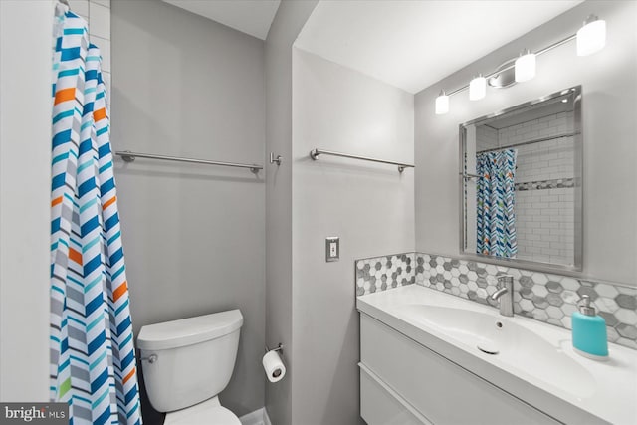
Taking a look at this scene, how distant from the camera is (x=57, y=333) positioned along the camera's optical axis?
18.8 inches

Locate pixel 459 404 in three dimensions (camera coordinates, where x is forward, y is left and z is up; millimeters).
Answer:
(788, -478, -652)

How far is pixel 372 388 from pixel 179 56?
2.04 meters

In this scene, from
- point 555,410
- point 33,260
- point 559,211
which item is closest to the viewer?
point 33,260

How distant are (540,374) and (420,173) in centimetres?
111

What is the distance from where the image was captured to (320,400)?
115 centimetres

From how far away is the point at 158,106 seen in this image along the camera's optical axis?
1229 mm

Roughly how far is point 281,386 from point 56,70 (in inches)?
59.0

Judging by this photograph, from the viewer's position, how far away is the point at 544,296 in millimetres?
990

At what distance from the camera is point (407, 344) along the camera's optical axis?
0.98 meters

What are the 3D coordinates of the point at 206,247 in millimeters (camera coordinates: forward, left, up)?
(1328, 640, -199)

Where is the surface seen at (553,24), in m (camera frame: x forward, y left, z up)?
(0.98, -1.00, 0.80)

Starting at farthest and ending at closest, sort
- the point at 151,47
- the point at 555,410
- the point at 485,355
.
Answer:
the point at 151,47, the point at 485,355, the point at 555,410

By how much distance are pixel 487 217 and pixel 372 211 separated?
59cm

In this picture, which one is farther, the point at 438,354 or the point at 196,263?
the point at 196,263

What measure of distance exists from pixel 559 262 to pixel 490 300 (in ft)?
1.09

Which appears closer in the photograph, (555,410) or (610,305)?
(555,410)

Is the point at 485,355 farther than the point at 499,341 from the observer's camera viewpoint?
No

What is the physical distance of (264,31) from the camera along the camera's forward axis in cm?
144

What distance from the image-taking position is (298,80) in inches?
44.3

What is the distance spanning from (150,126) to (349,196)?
1.11 meters

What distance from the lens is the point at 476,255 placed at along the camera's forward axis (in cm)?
125

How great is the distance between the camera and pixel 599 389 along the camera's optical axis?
0.61 metres
